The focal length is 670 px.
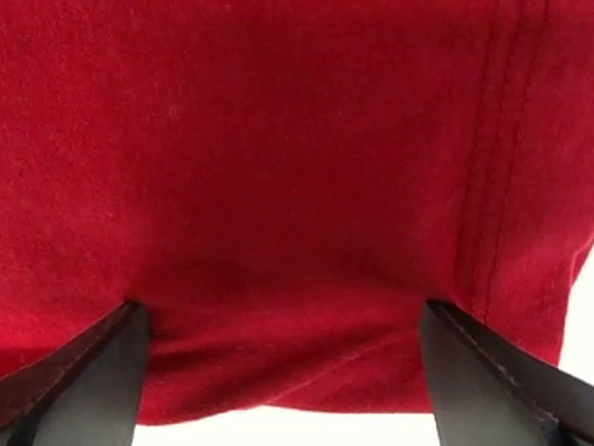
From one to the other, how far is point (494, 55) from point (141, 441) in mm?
152

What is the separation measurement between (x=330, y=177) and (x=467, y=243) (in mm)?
31

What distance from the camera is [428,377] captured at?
147 mm

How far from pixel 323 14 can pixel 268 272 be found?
0.053 meters

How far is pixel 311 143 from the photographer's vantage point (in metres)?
0.114

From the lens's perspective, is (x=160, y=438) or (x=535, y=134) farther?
(x=160, y=438)

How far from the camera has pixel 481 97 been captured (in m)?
0.109

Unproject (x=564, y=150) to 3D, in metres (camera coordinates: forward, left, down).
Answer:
(0.116, -0.046, -0.013)

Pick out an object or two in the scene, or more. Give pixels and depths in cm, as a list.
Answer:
- stitched hem (518, 129): 11.3 cm

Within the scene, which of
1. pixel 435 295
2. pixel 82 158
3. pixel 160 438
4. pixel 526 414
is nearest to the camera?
pixel 526 414

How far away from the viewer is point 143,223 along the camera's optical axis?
0.123 m

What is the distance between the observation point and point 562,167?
0.118m

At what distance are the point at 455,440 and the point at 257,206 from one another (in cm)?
5.5

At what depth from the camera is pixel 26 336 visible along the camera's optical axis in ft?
0.467

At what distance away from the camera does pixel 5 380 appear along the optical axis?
97mm

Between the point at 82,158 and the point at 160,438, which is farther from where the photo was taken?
the point at 160,438

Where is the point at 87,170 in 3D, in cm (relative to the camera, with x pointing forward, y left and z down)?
(11.5, 3.6, -0.9)

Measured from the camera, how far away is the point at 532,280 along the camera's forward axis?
0.136 m
